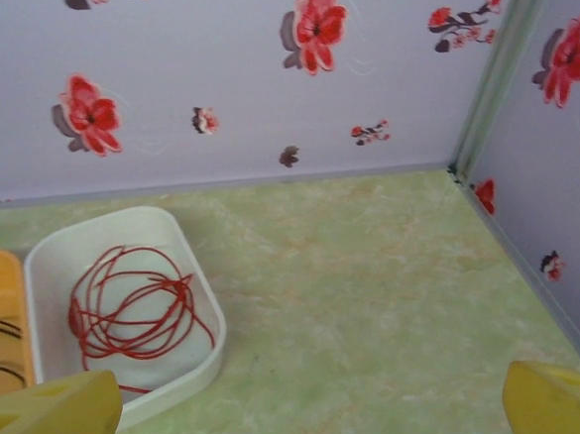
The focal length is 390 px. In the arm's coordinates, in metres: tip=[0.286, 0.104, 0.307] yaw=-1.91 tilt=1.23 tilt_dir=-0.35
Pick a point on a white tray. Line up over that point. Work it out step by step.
White tray: at (44, 264)
Where the gripper would land: below the picture
Gap right in the picture ≈ -0.293 m
Gap up in the picture ≈ 0.244 m
Picture right, in the arm's axes = (cos(yaw), sin(yaw)) = (cos(-1.91), sin(-1.91)) = (-0.333, -0.943)
Picture up, in the arm's axes = (-sin(yaw), cos(yaw)) = (0.943, -0.333)
Move = gap right × picture right + gap up × picture up = -0.293 × (-0.333, -0.943) + 0.244 × (0.943, -0.333) = (0.328, 0.195) m
New position = tip + move = (0.286, 0.104) + (0.328, 0.195) = (0.614, 0.299) m
Distance to move = √(0.328² + 0.195²) = 0.382 m
Lined up to begin with (within 0.02 m)? 0.382 ≥ 0.02, so no
